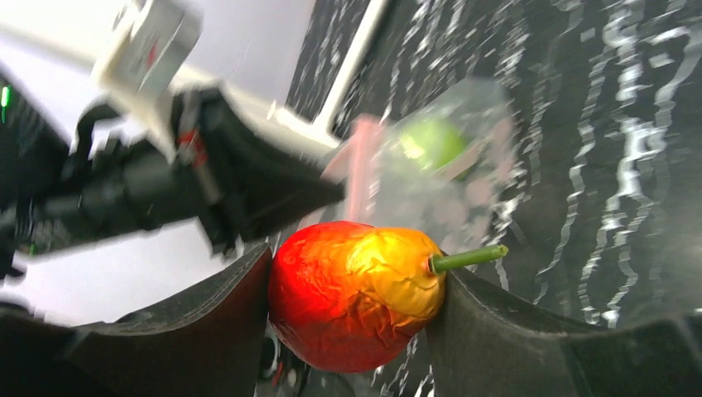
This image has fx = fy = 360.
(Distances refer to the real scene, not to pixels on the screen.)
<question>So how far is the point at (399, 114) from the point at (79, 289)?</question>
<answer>69.5 cm</answer>
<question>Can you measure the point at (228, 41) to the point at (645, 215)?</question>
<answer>78.9 cm</answer>
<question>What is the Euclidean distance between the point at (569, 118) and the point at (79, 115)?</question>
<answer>77.2 cm</answer>
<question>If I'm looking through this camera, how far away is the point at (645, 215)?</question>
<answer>26.1 cm</answer>
